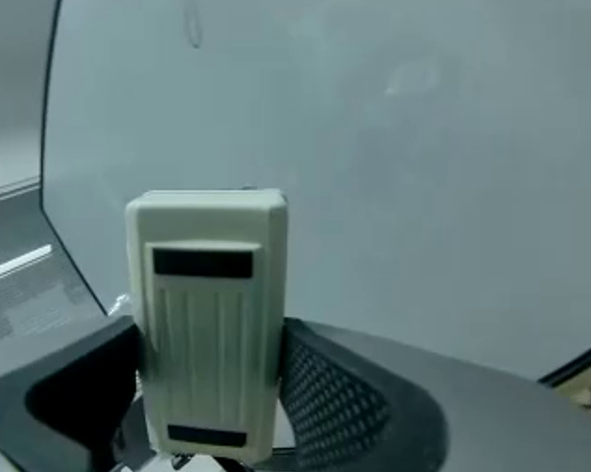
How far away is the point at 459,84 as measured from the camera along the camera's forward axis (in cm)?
18.6

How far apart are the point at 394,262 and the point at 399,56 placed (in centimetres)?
17.1

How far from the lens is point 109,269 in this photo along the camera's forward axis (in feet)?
1.779

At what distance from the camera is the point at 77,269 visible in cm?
65.9

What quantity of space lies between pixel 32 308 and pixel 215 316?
1.553 meters

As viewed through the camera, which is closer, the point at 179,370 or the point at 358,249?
the point at 179,370

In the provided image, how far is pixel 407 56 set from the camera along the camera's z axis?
19.0cm

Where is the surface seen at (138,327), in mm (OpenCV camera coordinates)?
(-47, 31, 79)

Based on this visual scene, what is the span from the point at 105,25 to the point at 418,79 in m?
0.418

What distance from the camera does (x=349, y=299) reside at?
30.2 cm

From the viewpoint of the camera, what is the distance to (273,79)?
0.774 ft

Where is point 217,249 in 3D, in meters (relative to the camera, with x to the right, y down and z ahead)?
(-0.021, 0.004, 0.075)

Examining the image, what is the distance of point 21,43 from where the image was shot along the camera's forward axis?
119.0 centimetres

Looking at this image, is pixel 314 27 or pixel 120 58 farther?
pixel 120 58

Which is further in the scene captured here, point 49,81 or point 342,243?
point 49,81

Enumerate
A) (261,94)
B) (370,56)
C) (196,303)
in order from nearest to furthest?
(196,303) → (370,56) → (261,94)

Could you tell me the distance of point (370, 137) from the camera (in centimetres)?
22.9

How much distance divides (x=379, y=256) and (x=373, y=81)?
15.1 centimetres

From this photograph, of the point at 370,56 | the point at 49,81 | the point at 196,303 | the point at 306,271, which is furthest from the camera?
the point at 49,81

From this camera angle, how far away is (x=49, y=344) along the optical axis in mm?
52

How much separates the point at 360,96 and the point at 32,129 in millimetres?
2237

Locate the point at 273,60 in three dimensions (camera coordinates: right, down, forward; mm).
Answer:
(-13, -158, 227)

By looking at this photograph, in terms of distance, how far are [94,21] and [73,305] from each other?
1.390 metres
